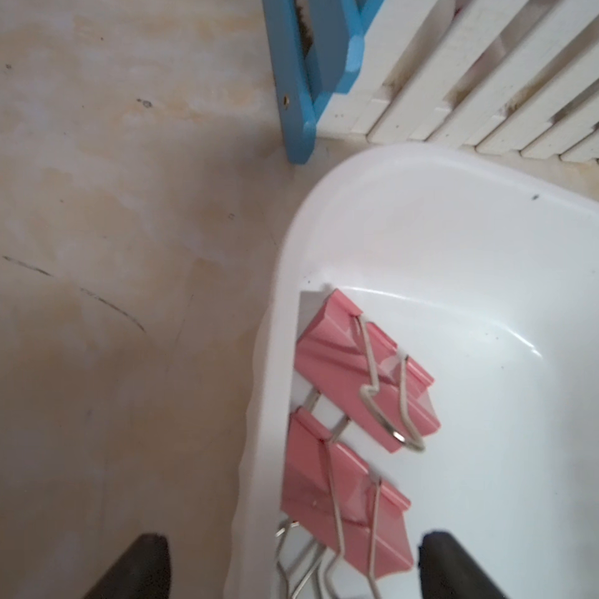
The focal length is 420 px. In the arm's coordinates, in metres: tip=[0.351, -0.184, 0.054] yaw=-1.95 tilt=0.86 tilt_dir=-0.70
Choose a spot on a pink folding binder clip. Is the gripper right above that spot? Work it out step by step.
Pink folding binder clip: pixel (347, 502)
Spot straight below the gripper: (241, 534)
Offset right in the picture ≈ 0.030 m
Offset up in the picture ≈ 0.009 m
Picture right, in the arm's axes = (cos(yaw), sin(yaw)) = (cos(-1.95), sin(-1.95)) = (-0.370, -0.929)
Picture up, in the arm's axes = (-sin(yaw), cos(yaw)) = (0.929, -0.370)
Move = offset right * picture right + offset up * picture up = 0.030 * (-0.370, -0.929) + 0.009 * (0.929, -0.370) = (-0.003, -0.031) m
Target = tip + move = (0.351, -0.184) + (-0.003, -0.031) = (0.348, -0.215) m
Length of the move = sqrt((-0.003)^2 + (-0.031)^2) = 0.031 m
Lined up (within 0.02 m)? 0.031 >= 0.02, so no
